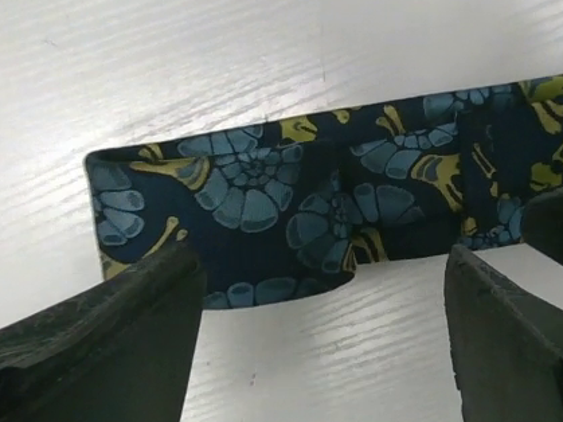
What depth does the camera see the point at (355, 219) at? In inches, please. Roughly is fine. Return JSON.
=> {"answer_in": 9}
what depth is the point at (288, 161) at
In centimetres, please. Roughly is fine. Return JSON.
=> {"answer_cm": 18}
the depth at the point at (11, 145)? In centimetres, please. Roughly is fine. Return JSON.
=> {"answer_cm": 24}
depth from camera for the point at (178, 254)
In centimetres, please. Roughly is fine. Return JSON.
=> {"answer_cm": 14}
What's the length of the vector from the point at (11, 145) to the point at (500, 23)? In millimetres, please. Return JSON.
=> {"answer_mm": 200}
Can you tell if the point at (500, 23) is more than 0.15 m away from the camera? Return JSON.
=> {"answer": true}
